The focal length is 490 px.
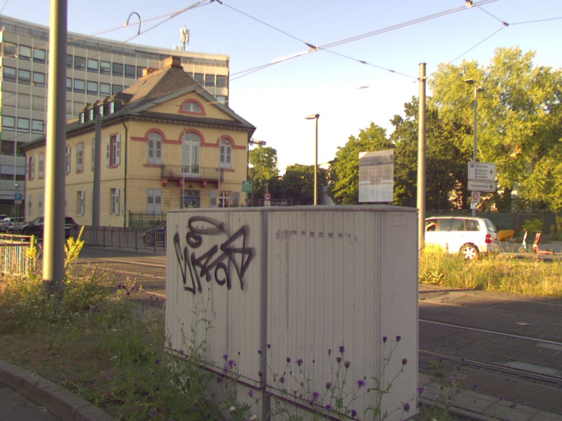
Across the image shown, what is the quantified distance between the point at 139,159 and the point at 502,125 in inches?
1511

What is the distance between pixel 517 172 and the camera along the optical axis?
184 ft

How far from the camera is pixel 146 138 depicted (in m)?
36.9

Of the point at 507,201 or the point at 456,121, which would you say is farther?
the point at 456,121

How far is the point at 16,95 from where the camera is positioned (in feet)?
217

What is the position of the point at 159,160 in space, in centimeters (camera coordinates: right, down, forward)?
(-928, -374, 3727)

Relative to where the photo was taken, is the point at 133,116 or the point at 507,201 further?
the point at 507,201

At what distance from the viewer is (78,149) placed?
4385 centimetres

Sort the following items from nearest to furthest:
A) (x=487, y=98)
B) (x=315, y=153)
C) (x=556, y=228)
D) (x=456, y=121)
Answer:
(x=315, y=153) < (x=556, y=228) < (x=487, y=98) < (x=456, y=121)

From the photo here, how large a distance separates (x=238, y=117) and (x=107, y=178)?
37.6ft

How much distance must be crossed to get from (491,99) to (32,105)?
59.2 meters

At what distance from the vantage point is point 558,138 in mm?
56037

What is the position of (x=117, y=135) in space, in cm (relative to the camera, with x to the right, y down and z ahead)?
(-1262, -565, 3779)

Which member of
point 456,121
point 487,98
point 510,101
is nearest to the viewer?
point 487,98

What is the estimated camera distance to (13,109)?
65995 millimetres

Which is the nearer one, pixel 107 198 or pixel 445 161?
pixel 107 198

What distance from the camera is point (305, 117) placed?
15.7 m

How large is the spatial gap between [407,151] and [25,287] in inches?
2266

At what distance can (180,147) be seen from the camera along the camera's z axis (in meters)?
38.1

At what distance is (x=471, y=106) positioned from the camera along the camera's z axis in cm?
5718

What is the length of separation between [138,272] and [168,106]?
27051 millimetres

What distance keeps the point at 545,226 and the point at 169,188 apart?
33.2 m

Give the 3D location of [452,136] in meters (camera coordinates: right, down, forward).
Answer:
(23.18, -9.74, 64.74)
